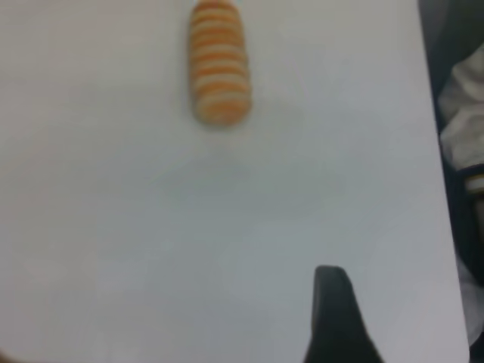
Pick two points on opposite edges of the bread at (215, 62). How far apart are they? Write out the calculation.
Actual size ≈ 6.1 cm
Opposite edges: (188, 65), (247, 59)
Apparent size = √((247 - 188)² + (65 - 59)²) = 59 px
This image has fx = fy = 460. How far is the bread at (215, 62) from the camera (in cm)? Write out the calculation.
Depth = focal length · actual size / apparent size = 460 · 6.1 / 59 = 47.6 cm
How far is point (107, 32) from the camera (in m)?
0.501
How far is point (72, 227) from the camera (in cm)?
41.5
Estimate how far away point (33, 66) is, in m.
0.471
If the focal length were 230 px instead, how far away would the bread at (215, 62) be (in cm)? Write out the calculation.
Depth = focal length · actual size / apparent size = 230 · 6.1 / 59 = 23.8 cm
